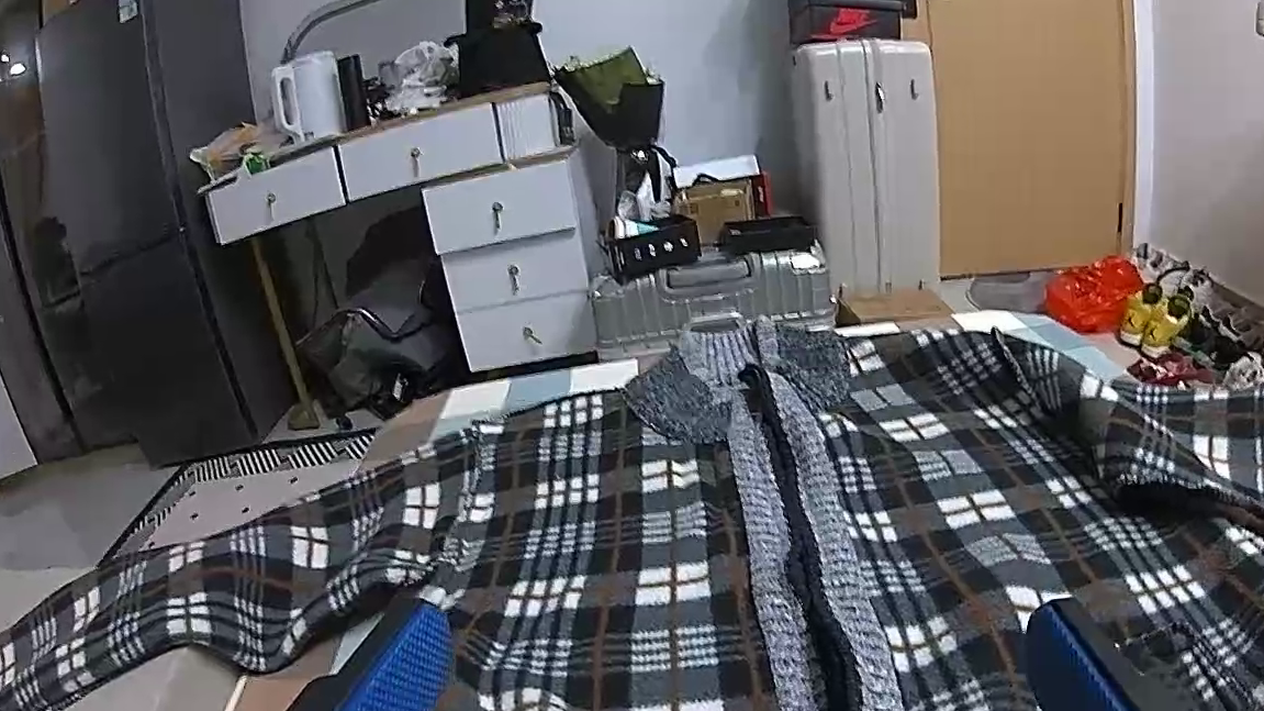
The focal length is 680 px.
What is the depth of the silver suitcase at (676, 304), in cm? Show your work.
Physical span ≈ 44.5 cm
Edge pixels: (594, 317), (830, 282)
Span in the image = sqrt((830 - 594)^2 + (317 - 282)^2) = 239 px
Depth = focal length * physical span / span in the image = 680 * 44.5 / 239 = 126.6 cm
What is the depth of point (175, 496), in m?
1.301
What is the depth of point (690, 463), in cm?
45.6
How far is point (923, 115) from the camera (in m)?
1.309
